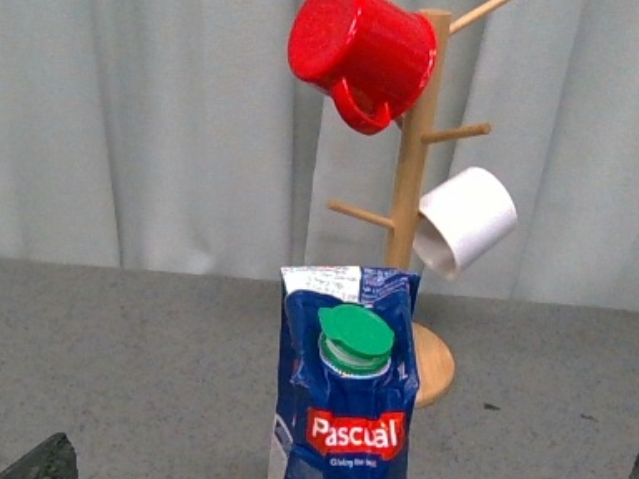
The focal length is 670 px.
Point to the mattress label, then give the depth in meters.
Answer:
I can't see the mattress label here.
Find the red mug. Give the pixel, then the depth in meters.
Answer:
x=358, y=50, 0.394 metres
